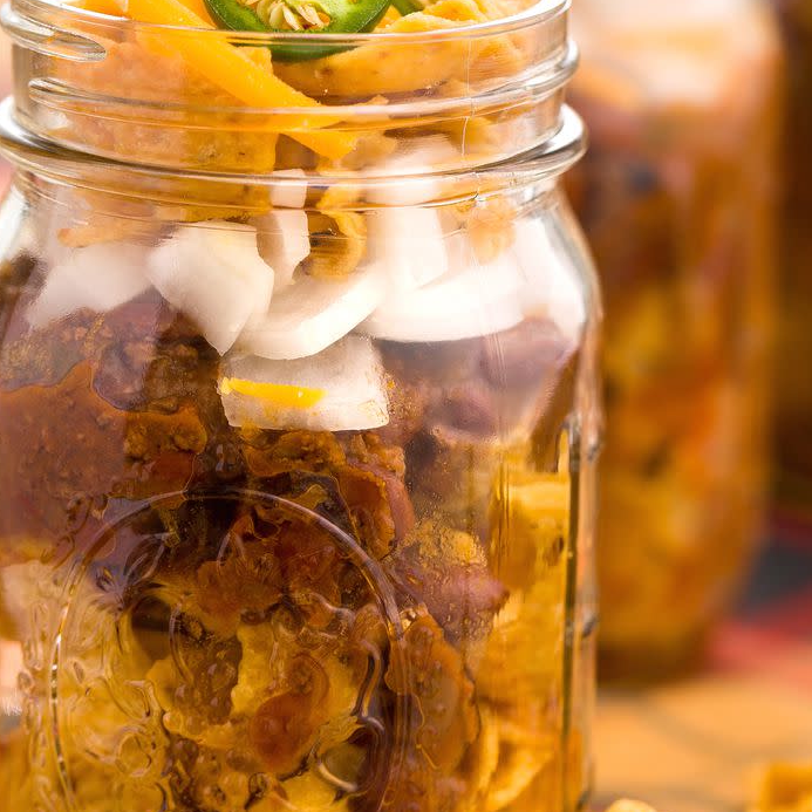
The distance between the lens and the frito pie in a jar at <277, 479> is 18.9 inches.
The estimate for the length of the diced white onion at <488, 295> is 1.1 inches.
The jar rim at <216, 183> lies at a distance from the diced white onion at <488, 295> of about 1.6 inches.
